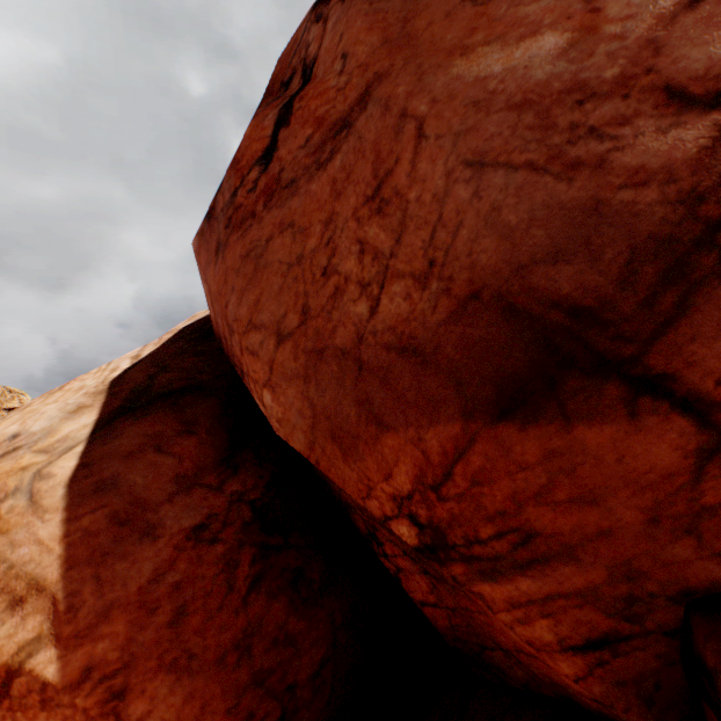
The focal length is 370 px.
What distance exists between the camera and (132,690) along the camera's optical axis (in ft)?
18.0

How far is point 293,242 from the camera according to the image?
5.70m

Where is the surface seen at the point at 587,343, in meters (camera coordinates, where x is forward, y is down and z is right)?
(3.22, -0.15, 1.97)

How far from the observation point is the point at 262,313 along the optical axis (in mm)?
5935

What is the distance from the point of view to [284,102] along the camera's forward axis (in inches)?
250

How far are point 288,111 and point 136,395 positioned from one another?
19.6ft

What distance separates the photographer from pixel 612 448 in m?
3.40

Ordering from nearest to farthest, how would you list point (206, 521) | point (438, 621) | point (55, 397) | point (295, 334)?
point (295, 334), point (206, 521), point (438, 621), point (55, 397)

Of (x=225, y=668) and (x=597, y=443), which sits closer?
(x=597, y=443)

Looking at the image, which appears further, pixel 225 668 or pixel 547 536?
pixel 225 668

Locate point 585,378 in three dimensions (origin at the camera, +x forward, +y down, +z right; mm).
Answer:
(3266, 156, 1988)

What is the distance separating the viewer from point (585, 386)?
329 cm

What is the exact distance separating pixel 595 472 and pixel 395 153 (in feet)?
13.8

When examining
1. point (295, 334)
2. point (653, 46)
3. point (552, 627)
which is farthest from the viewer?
point (295, 334)

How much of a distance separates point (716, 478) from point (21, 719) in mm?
9455

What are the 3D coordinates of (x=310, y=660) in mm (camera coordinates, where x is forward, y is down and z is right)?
(6715, 5401, -910)

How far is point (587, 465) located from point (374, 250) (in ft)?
11.0

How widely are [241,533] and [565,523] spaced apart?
5.34 meters

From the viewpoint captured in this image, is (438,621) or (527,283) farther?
(438,621)

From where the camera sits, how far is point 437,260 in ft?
13.4

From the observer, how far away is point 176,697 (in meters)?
5.53

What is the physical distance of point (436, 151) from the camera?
4.18m

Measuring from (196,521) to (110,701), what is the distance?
255cm
